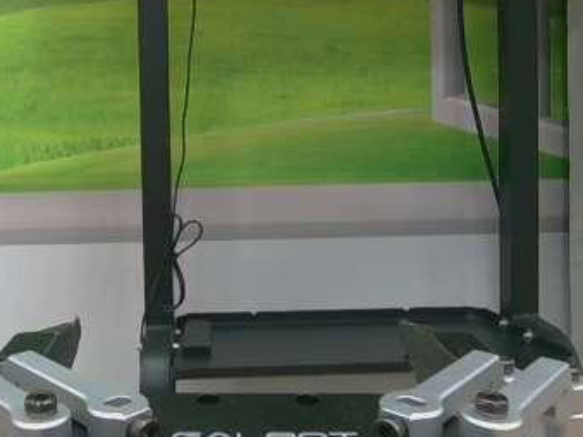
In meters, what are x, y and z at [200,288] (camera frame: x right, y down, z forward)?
(-0.150, 0.111, 1.082)

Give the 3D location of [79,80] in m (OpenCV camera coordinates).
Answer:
(-0.337, -0.220, 1.026)

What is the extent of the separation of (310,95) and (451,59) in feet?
0.752

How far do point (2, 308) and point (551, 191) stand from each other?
898 millimetres

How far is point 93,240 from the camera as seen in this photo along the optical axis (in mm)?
1054

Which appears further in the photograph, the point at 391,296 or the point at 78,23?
the point at 391,296

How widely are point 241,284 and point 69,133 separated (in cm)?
36.7

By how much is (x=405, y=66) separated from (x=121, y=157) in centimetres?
47.2

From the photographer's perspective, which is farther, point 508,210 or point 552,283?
point 552,283

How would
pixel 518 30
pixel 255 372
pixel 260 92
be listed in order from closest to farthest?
1. pixel 255 372
2. pixel 518 30
3. pixel 260 92

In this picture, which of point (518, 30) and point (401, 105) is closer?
point (518, 30)

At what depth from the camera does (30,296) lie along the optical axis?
3.451ft

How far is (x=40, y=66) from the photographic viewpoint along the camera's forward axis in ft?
3.336

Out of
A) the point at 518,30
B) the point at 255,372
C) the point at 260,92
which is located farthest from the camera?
the point at 260,92

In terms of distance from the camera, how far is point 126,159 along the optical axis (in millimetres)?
1046

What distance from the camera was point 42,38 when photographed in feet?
3.324

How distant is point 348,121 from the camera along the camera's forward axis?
107.6 cm

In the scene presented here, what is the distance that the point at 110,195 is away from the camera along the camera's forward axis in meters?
1.049

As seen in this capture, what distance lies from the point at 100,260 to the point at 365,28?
0.560 meters

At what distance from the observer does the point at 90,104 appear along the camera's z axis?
1.031 meters

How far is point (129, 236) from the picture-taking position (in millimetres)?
1059

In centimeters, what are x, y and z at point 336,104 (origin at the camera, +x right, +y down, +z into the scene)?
(6.7, -18.2, 107.2)

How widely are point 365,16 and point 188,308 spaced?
54.3cm
